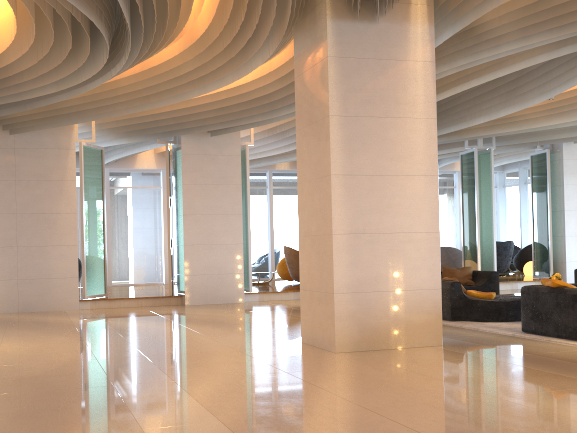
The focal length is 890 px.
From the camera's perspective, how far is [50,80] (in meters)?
13.1

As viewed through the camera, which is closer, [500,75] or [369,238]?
[369,238]

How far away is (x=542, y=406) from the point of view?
229 inches

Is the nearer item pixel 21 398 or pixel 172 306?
pixel 21 398

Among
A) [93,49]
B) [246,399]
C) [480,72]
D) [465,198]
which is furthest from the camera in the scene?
[465,198]

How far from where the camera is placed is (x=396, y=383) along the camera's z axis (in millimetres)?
7063

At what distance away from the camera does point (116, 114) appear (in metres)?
15.8

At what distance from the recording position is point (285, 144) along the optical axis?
21181mm

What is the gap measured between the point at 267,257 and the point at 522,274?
300 inches

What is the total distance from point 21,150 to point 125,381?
37.1ft

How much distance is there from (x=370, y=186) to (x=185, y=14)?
3.50 metres

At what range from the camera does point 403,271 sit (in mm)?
9518

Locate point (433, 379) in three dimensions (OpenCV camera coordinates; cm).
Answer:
(119, 134, 720)

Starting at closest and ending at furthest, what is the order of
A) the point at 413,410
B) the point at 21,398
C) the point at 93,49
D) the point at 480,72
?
the point at 413,410 < the point at 21,398 < the point at 93,49 < the point at 480,72

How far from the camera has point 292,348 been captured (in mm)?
9860

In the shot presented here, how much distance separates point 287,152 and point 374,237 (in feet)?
47.3

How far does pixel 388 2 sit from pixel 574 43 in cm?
283

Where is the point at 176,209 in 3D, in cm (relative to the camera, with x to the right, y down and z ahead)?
(-240, -15, 1937)

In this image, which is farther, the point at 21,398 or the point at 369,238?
the point at 369,238

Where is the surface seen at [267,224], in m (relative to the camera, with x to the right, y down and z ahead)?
(-0.62, 0.25, 26.98)

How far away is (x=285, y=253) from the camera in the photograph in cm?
2225

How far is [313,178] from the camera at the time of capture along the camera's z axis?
9.92 m

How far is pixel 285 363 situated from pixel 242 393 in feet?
5.74
